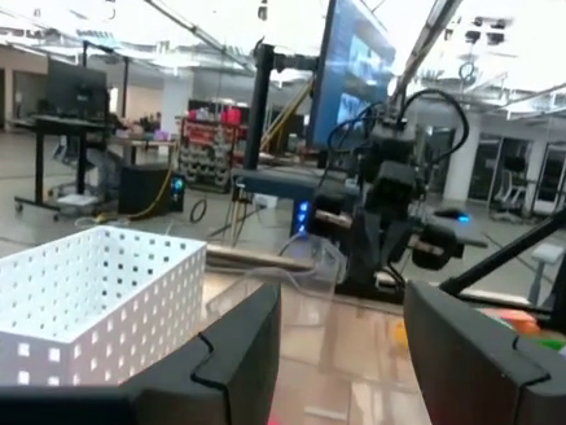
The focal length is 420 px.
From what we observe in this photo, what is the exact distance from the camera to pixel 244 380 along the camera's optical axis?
67mm

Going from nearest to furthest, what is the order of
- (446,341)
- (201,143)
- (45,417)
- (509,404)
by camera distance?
(45,417) → (509,404) → (446,341) → (201,143)

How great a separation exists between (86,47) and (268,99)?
15.702ft

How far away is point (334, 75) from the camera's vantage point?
4.075 feet

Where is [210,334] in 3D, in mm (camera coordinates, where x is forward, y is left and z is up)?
(74, 13, -22)

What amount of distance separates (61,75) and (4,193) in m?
1.518

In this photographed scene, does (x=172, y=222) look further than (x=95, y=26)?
No

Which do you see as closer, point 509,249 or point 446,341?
point 446,341

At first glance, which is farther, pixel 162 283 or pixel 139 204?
pixel 139 204

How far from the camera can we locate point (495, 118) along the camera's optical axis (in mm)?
4576

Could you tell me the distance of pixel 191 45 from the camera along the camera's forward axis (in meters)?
5.162

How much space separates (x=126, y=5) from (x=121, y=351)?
19.066ft

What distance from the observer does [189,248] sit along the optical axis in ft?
1.762

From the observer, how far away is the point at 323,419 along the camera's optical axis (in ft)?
1.321

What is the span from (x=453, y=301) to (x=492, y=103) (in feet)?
17.566

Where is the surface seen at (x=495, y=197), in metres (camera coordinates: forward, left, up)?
(4.592, -2.400, 0.168)

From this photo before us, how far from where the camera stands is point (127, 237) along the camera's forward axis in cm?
54.8

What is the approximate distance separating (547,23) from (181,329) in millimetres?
5458

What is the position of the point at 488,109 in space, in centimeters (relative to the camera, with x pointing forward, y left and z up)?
(457.7, -230.7, 115.2)

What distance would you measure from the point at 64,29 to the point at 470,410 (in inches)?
254.04

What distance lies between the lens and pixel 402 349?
569mm

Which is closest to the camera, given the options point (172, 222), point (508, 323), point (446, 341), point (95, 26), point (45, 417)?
point (45, 417)

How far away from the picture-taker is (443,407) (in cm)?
7.9
